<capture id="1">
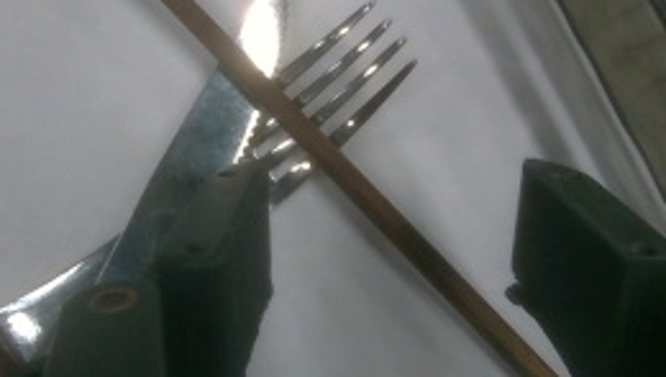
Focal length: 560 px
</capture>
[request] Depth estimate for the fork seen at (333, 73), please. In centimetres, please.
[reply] 13.5 cm
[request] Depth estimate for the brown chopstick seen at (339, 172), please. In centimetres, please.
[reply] 13.0 cm
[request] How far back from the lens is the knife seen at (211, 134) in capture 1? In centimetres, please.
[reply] 12.5 cm
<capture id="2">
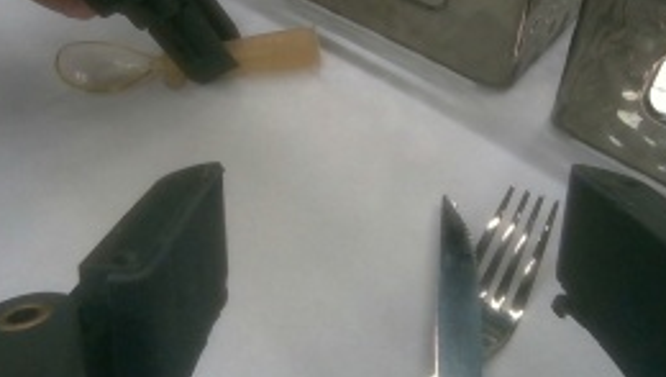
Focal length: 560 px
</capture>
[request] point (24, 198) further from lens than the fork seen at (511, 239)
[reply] yep
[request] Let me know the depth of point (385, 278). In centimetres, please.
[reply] 20.3 cm
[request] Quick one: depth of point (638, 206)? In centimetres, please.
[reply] 8.5 cm
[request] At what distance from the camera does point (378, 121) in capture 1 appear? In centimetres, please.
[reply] 13.5 cm
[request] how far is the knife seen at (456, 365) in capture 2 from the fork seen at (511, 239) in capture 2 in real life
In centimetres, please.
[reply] 5.6 cm
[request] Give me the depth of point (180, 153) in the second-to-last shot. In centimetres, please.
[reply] 12.3 cm
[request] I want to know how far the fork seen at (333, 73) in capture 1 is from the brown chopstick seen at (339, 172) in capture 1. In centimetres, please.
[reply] 2.5 cm
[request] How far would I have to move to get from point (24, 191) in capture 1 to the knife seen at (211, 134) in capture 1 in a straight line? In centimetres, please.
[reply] 4.4 cm
